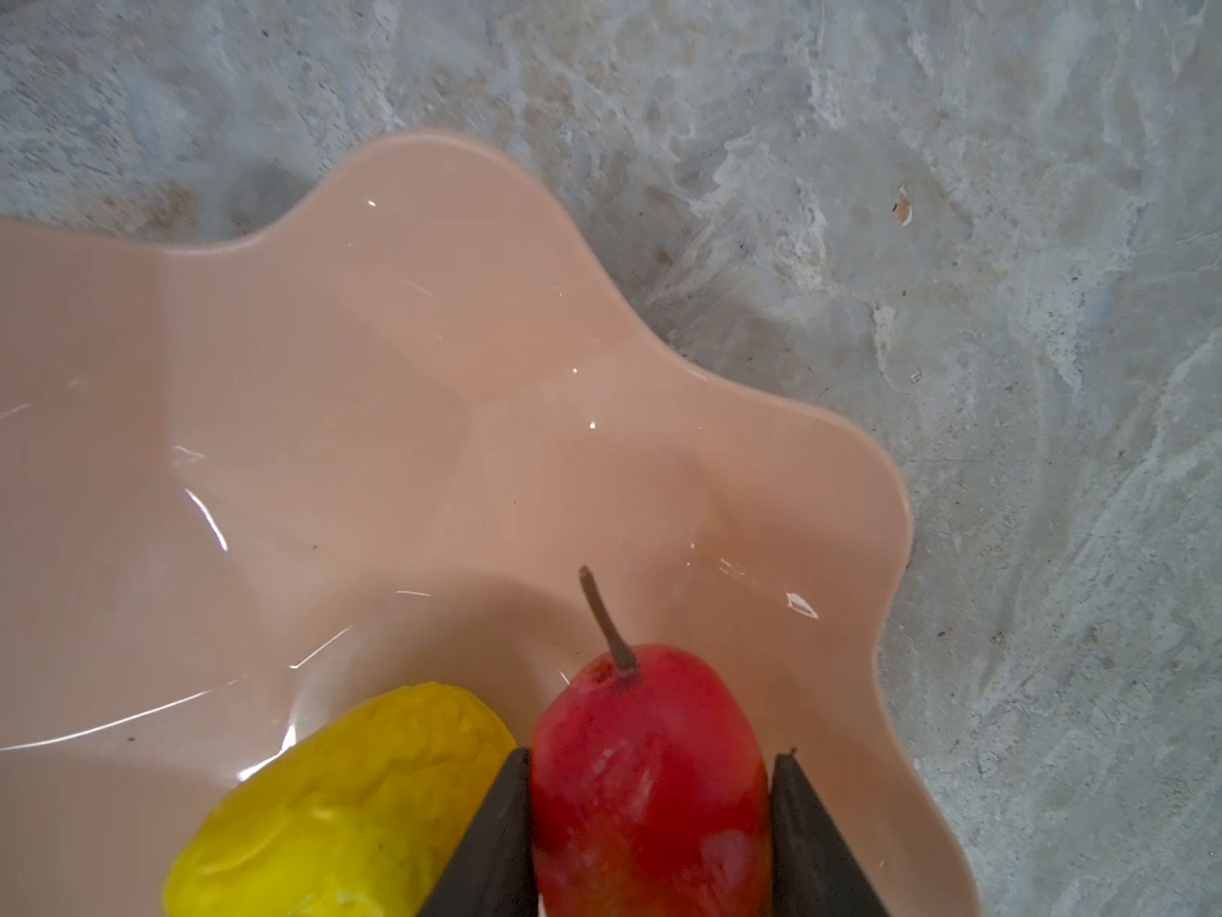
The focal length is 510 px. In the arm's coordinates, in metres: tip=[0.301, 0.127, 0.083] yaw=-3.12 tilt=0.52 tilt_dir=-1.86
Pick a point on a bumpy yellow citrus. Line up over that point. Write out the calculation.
Bumpy yellow citrus: at (350, 801)
Spot straight below the gripper: (678, 771)
Gap right in the image ~ -0.058 m
Gap up in the image ~ -0.004 m
Image right, in the arm's axes = (cos(yaw), sin(yaw)) = (cos(-3.12), sin(-3.12)) = (-1.000, -0.022)
Image up, in the arm's axes = (-sin(yaw), cos(yaw)) = (0.022, -1.000)
Move = gap right * image right + gap up * image up = -0.058 * (-1.000, -0.022) + (-0.004) * (0.022, -1.000) = (0.058, 0.005) m
Goal = tip + move = (0.301, 0.127) + (0.058, 0.005) = (0.359, 0.132) m
Distance to move = sqrt(0.058**2 + 0.005**2) = 0.058 m
Already lined up (within 0.02 m)? 0.058 >= 0.02, so no
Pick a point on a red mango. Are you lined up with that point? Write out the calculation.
Red mango: at (644, 715)
Spot straight below the gripper: (678, 771)
Gap right in the image ~ -0.009 m
Gap up in the image ~ 0.016 m
Image right, in the arm's axes = (cos(yaw), sin(yaw)) = (cos(-3.12), sin(-3.12)) = (-1.000, -0.022)
Image up, in the arm's axes = (-sin(yaw), cos(yaw)) = (0.022, -1.000)
Move = gap right * image right + gap up * image up = -0.009 * (-1.000, -0.022) + 0.016 * (0.022, -1.000) = (0.009, -0.016) m
Goal = tip + move = (0.301, 0.127) + (0.009, -0.016) = (0.310, 0.111) m
Distance to move = sqrt(0.009**2 + (-0.016)**2) = 0.018 m
Lined up (within 0.02 m)? 0.018 < 0.02, so yes
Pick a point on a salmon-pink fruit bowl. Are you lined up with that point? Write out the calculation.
Salmon-pink fruit bowl: at (367, 358)
Spot straight below the gripper: (678, 771)
Gap right in the image ~ -0.065 m
Gap up in the image ~ 0.075 m
Image right, in the arm's axes = (cos(yaw), sin(yaw)) = (cos(-3.12), sin(-3.12)) = (-1.000, -0.022)
Image up, in the arm's axes = (-sin(yaw), cos(yaw)) = (0.022, -1.000)
Move = gap right * image right + gap up * image up = -0.065 * (-1.000, -0.022) + 0.075 * (0.022, -1.000) = (0.067, -0.074) m
Goal = tip + move = (0.301, 0.127) + (0.067, -0.074) = (0.368, 0.053) m
Distance to move = sqrt(0.067**2 + (-0.074)**2) = 0.100 m
Lined up (within 0.02 m)? 0.100 >= 0.02, so no
